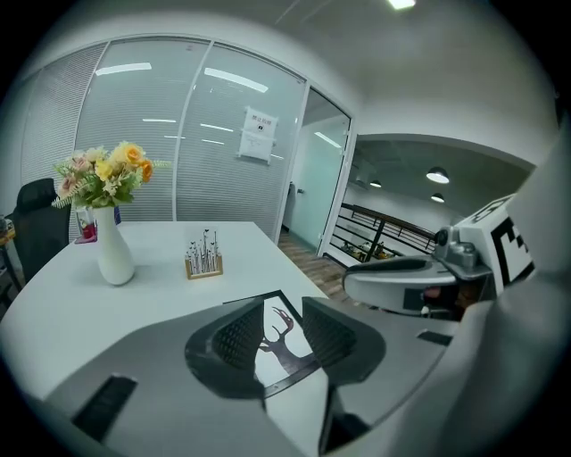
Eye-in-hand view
If you measured from the camera, how much farther would pixel x=354, y=194 be than pixel x=333, y=241?
A: 5.3 feet
B: 7.6 feet
C: 3.8 feet
D: 2.6 feet
Answer:
B: 7.6 feet
How much distance separates the camera from pixel x=223, y=167?
A: 5.5 feet
B: 2.3 feet
C: 1.5 feet
D: 3.6 feet
Answer:
D: 3.6 feet
Distance between pixel x=401, y=297 and pixel x=218, y=263 please
A: 0.7 feet
B: 2.5 feet
C: 1.3 feet
D: 0.4 feet
Answer:
C: 1.3 feet
At what distance from the camera does pixel x=401, y=186 appear?
A: 23.6 feet
B: 10.8 feet
C: 4.9 feet
D: 51.8 feet
Answer:
B: 10.8 feet
Could you estimate how far pixel x=399, y=186 is from the camera?
A: 46.3 feet
B: 5.3 feet
C: 22.4 feet
D: 10.9 feet
Answer:
D: 10.9 feet
I need the depth offset of pixel x=218, y=263 relative to pixel x=401, y=297, please.
A: 0.4 feet
B: 0.9 feet
C: 2.0 feet
Answer:
B: 0.9 feet
Pixel x=333, y=241 and pixel x=223, y=167: distance?
A: 13.8 feet
B: 27.2 feet
C: 7.0 feet
Answer:
C: 7.0 feet
